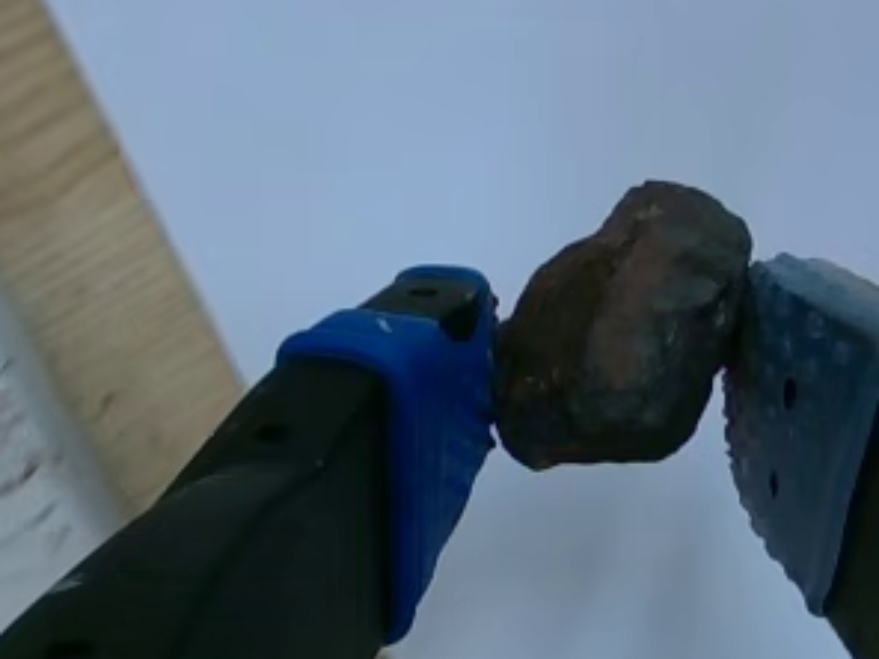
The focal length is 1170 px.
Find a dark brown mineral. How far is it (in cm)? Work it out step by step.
Pixel: (613, 339)
Opposite edges: (553, 465), (692, 187)
Apparent size = sqrt((692 - 553)^2 + (465 - 187)^2) = 311 px
Actual size ≈ 3.6 cm
Depth = focal length * actual size / apparent size = 1170 * 3.6 / 311 = 13.5 cm
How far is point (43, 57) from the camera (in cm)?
15.5
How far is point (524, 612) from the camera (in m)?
0.159
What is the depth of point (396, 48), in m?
0.156
